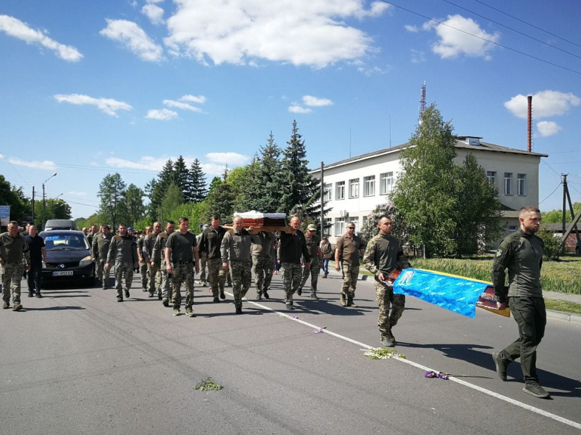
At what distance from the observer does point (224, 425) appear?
430cm

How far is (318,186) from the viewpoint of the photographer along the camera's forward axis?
3513cm

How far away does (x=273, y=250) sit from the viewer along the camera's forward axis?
13.1m

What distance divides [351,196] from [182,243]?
37.9 meters

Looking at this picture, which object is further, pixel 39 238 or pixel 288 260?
pixel 39 238

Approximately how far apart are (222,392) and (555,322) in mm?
8417

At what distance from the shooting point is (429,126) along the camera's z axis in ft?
108

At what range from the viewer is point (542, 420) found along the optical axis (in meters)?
4.52

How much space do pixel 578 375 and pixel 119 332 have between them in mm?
6941

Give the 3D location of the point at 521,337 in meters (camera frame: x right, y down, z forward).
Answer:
(2.52, 1.32, 5.29)

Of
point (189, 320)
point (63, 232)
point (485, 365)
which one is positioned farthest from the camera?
point (63, 232)

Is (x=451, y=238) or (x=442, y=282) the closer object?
(x=442, y=282)

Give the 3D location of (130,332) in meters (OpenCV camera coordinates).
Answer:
(-2.79, 2.00, 8.28)

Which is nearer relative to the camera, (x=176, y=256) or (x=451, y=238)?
(x=176, y=256)

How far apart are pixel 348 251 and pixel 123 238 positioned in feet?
19.2

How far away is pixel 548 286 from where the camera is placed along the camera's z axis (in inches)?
597

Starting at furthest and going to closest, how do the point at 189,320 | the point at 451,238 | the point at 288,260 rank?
the point at 451,238 → the point at 288,260 → the point at 189,320

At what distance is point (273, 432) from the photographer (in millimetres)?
4156

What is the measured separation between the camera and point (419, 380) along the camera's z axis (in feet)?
18.6

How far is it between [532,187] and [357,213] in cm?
1550

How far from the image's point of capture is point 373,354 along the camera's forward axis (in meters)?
6.79

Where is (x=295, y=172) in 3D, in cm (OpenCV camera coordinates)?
(37, -321, 3438)

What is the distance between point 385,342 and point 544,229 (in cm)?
2429
